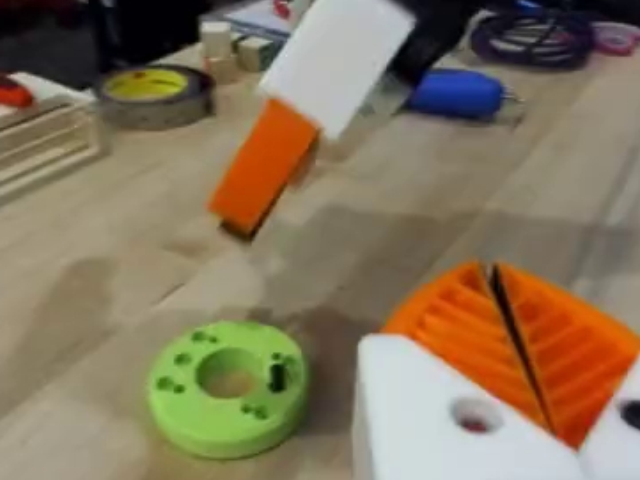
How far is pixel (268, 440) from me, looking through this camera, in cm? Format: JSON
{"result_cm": 33.2}

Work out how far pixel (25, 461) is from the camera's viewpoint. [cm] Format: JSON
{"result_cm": 33.4}

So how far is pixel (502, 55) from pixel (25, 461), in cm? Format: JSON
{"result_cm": 67.3}

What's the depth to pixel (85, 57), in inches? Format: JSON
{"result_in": 118.9}

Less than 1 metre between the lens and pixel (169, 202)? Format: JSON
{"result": true}

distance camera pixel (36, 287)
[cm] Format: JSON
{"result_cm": 44.6}

